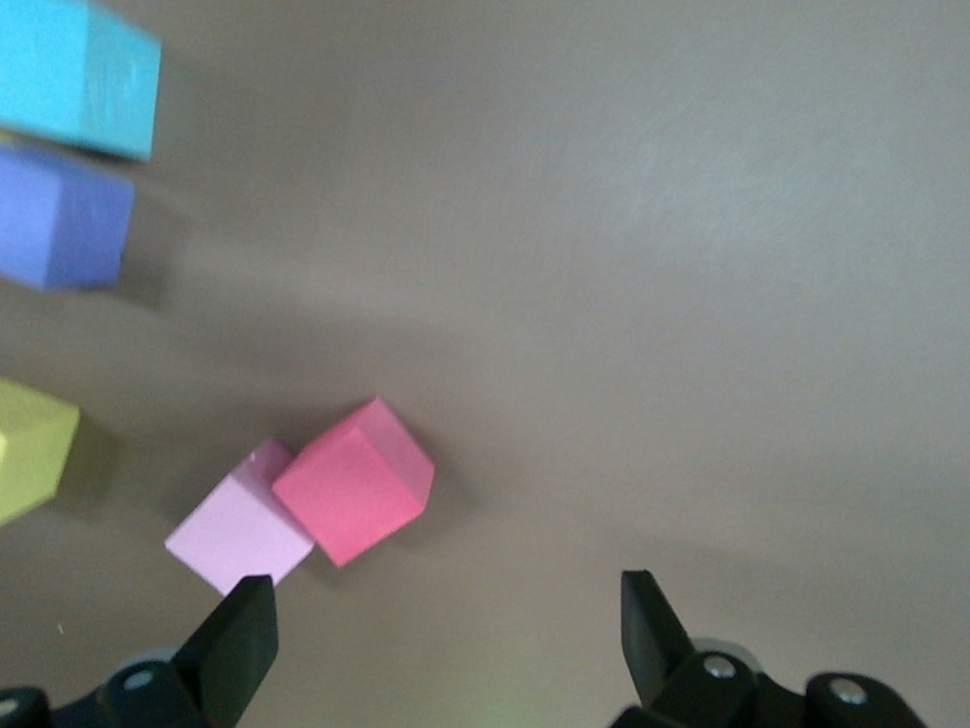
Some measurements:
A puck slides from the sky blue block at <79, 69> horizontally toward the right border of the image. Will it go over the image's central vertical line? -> yes
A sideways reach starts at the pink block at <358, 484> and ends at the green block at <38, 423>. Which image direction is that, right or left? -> left
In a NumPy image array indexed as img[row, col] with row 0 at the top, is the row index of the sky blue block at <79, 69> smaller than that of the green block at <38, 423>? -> yes
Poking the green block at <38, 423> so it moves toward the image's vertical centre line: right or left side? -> left
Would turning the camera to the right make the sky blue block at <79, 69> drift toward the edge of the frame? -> yes
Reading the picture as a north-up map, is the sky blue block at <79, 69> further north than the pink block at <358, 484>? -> yes
